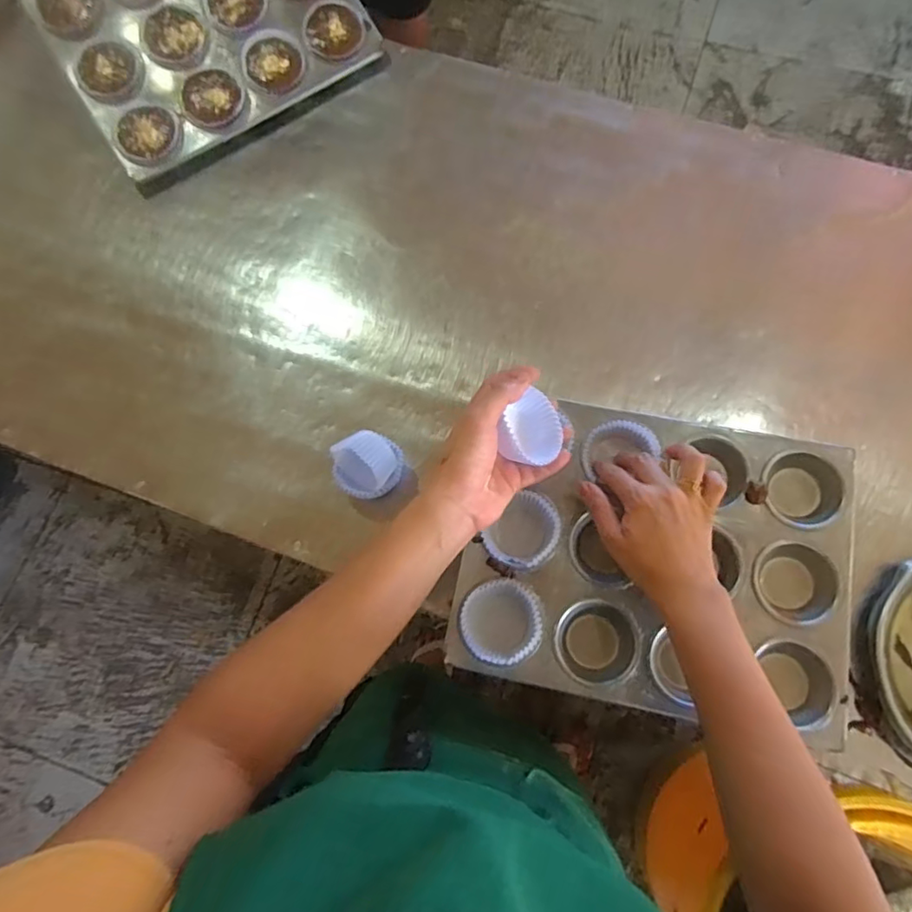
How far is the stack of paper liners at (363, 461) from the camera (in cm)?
53.8
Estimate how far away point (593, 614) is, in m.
0.510
